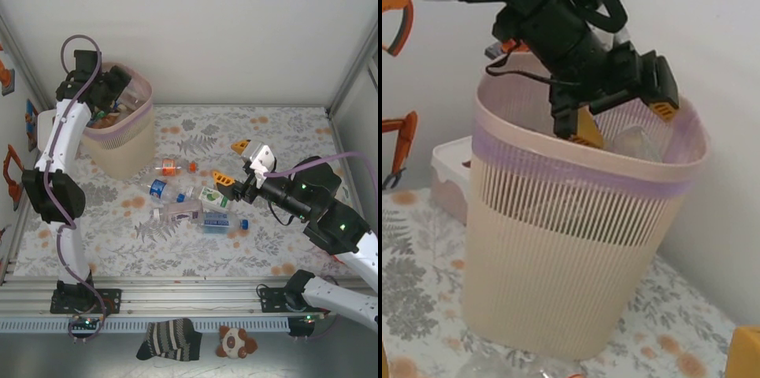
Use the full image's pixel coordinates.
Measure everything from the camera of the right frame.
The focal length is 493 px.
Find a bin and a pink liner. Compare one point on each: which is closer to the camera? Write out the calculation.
Bin: at (566, 251), depth ~ 51.6 cm
Pink liner: at (578, 169), depth ~ 45.5 cm
Compare the depths: 45.5 < 51.6
Answer: pink liner
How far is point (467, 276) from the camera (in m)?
0.593
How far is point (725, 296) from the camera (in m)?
0.795
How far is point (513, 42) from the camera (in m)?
0.443
